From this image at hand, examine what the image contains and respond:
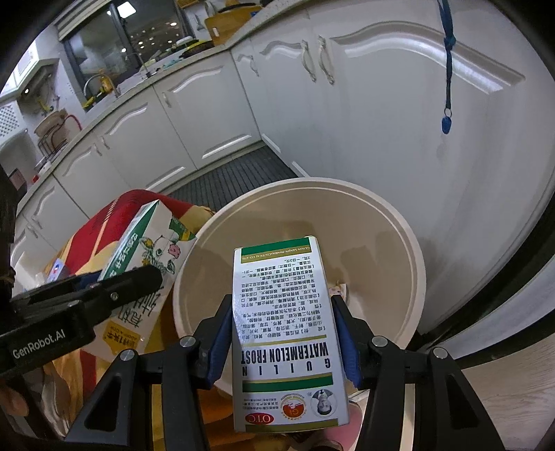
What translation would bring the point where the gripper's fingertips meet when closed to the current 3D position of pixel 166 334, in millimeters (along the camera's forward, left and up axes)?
(59, 119, -55)

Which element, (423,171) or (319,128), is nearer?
(423,171)

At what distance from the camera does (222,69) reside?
2.805ft

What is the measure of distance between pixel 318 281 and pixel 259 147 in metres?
1.386

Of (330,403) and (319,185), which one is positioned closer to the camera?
(330,403)

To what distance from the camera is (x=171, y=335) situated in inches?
7.61

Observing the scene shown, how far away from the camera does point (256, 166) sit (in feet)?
3.862

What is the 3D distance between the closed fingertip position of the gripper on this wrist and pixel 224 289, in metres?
0.189

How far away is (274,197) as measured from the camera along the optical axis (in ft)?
0.953

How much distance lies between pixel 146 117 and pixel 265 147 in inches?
31.21

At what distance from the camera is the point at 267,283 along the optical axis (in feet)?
0.359

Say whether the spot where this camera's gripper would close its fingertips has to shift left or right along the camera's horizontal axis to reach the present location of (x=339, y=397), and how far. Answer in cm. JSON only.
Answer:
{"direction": "right", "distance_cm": 2.4}

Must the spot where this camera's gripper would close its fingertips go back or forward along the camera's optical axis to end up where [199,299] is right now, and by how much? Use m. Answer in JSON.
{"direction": "forward", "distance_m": 0.114}

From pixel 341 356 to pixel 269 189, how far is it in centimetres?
23.9

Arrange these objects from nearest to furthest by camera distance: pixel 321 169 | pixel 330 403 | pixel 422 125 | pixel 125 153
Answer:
1. pixel 330 403
2. pixel 422 125
3. pixel 321 169
4. pixel 125 153

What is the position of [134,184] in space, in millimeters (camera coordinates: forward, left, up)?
(1135, 953, 408)

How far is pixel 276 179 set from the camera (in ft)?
3.427

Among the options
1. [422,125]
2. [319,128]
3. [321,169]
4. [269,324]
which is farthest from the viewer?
[321,169]

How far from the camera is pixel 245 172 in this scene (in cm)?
116.6

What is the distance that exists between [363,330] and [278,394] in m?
0.046

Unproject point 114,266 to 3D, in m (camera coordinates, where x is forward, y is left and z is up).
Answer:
(0.115, 0.113, -0.014)

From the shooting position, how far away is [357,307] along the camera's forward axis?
391 millimetres

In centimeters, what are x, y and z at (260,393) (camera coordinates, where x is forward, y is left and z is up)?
(7.6, 0.8, -6.3)

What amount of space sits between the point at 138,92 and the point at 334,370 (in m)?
1.378

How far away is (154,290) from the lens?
12.3cm

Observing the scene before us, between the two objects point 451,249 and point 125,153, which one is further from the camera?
point 125,153

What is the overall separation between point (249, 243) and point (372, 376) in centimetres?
27.6
